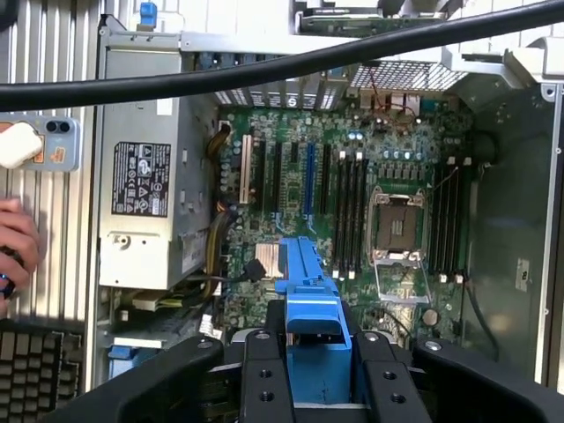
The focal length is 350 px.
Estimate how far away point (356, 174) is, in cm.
44.3
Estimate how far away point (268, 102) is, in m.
0.426
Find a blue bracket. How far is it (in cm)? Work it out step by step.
Pixel: (320, 359)
Opposite edges: (285, 325), (343, 316)
Span in pixels = sqrt((343 - 285)^2 + (325 - 316)^2) = 59 px
Real span: about 2.0 cm
Distance = focal length * real span / span in pixels = 350 * 2.0 / 59 = 11.9 cm
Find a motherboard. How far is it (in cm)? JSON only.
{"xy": [367, 182], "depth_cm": 44.6}
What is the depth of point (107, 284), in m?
0.307
